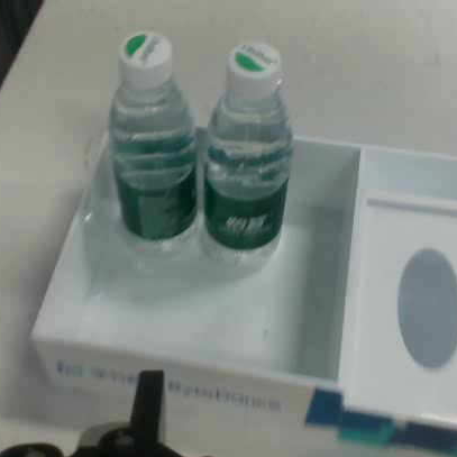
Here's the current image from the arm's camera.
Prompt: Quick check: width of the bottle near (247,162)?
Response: approximately 5.4 centimetres

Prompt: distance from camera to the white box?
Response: approximately 40.4 centimetres

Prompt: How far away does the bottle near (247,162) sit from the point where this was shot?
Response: approximately 43.3 centimetres

